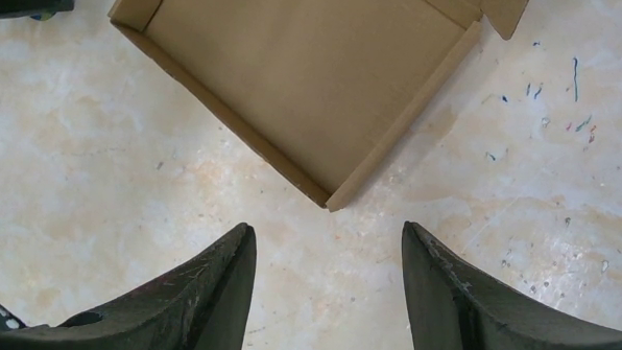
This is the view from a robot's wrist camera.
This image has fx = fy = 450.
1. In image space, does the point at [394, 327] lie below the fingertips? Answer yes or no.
yes
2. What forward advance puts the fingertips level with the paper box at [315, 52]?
16.4 centimetres
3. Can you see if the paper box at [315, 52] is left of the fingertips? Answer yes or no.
yes
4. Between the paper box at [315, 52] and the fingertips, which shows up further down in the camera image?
the fingertips
